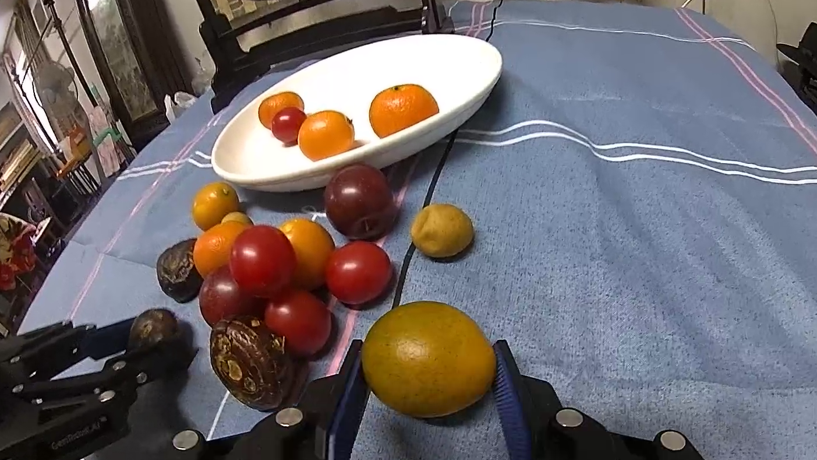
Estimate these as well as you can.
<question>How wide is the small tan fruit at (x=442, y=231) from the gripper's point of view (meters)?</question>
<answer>0.030 m</answer>
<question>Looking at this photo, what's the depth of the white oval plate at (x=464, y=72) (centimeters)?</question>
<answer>About 28.6 cm from the camera.</answer>
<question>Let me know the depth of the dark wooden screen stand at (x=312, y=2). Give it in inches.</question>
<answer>14.5 in or so.</answer>
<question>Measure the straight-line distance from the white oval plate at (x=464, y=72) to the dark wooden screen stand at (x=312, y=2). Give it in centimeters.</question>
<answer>Roughly 26.9 cm.</answer>
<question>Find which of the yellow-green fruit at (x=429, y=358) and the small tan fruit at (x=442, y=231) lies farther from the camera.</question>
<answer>The small tan fruit.</answer>
